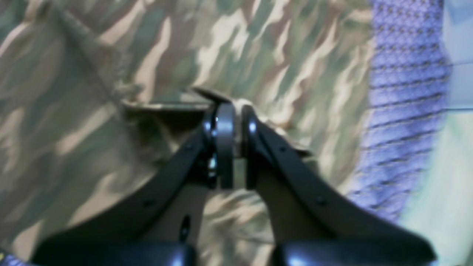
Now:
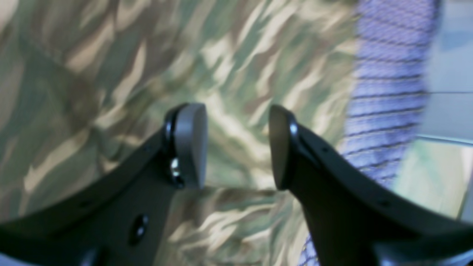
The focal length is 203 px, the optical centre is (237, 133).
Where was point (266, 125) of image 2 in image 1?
[285, 92]
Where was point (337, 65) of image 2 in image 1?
[352, 33]
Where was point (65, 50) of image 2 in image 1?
[105, 21]
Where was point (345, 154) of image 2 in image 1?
[369, 128]
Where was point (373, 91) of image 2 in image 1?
[393, 60]
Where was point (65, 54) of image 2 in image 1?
[104, 24]
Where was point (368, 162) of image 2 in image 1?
[398, 135]
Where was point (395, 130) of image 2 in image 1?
[422, 101]
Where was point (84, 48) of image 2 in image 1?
[120, 19]
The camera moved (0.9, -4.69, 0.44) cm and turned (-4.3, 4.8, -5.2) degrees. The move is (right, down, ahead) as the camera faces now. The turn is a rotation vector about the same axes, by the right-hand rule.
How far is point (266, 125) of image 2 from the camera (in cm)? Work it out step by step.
In image 1: (285, 92)
Lens distortion: small
Without the rotation = (285, 92) rotated by (4.3, -4.8, 5.2) degrees = (272, 81)
Parallax in y = 81 - 125 = -44 px
Pixels from centre = 81 - 133 = -52 px
Depth = (focal length * move down - pixels from centre * move ahead) / parallax = (203 * (-4.69) - (-52) * 0.44) / (-44) = (-952.07 - (-22.88)) / (-44) = -929.19 / (-44) = 21.1 cm
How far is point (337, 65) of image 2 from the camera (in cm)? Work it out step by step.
In image 1: (352, 33)
Lens distortion: small
Without the rotation = (352, 33) rotated by (4.3, -4.8, 5.2) degrees = (343, 29)
Parallax in y = 29 - 65 = -36 px
Pixels from centre = 29 - 133 = -104 px
Depth = (focal length * move down - pixels from centre * move ahead) / parallax = (203 * (-4.69) - (-104) * 0.44) / (-36) = (-952.07 - (-45.76)) / (-36) = -906.31 / (-36) = 25.2 cm
